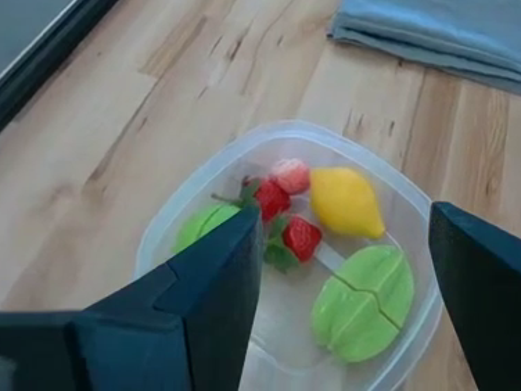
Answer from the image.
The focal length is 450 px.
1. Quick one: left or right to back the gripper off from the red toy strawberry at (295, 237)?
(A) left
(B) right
(B)
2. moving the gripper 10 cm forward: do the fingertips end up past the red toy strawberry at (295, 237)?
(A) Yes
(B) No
(B)
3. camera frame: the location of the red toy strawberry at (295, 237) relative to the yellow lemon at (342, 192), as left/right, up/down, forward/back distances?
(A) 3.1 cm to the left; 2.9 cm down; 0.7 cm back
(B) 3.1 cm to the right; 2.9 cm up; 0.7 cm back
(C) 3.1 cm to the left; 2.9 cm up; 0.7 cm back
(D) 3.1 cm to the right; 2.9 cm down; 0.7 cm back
(A)
